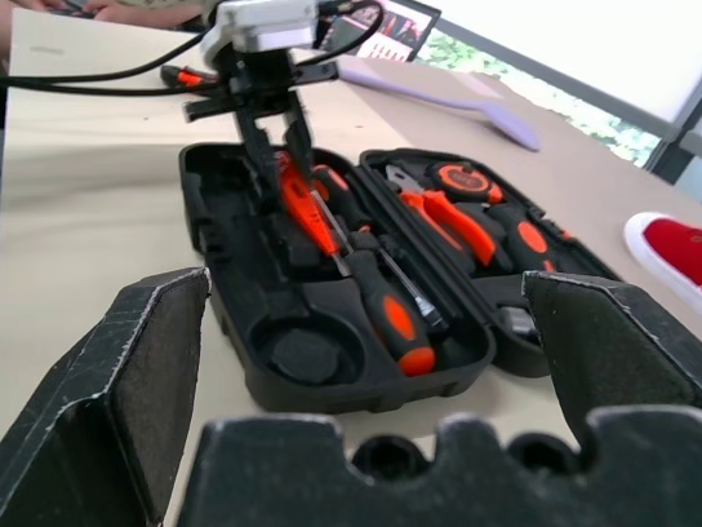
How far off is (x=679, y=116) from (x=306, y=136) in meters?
0.70

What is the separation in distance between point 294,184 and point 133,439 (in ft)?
0.99

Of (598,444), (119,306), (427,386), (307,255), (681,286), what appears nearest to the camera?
(598,444)

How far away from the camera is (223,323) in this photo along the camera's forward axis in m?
0.27

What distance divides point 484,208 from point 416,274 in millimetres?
133

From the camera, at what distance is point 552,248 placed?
40.9 centimetres

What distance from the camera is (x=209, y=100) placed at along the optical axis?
13.71 inches

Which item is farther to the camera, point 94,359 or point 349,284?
point 349,284

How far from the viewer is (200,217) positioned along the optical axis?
31.2 cm

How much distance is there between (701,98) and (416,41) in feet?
1.74

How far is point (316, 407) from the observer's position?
23.6 cm

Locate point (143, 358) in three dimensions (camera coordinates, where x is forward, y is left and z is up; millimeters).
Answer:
(65, 27, -12)

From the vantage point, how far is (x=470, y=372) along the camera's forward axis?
0.27 metres

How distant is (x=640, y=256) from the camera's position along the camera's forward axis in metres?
0.48

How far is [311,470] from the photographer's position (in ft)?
0.15

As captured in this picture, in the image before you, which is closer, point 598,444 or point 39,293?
point 598,444

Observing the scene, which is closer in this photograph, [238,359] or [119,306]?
[119,306]

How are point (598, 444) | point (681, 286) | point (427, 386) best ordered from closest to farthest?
point (598, 444), point (427, 386), point (681, 286)

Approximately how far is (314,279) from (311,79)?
142mm

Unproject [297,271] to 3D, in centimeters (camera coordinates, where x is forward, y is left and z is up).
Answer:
(31.0, 3.3, -0.5)

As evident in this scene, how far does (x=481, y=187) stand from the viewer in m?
0.45

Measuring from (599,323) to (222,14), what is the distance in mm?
289

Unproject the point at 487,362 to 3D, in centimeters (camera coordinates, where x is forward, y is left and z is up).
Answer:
(27.0, -7.1, -5.2)
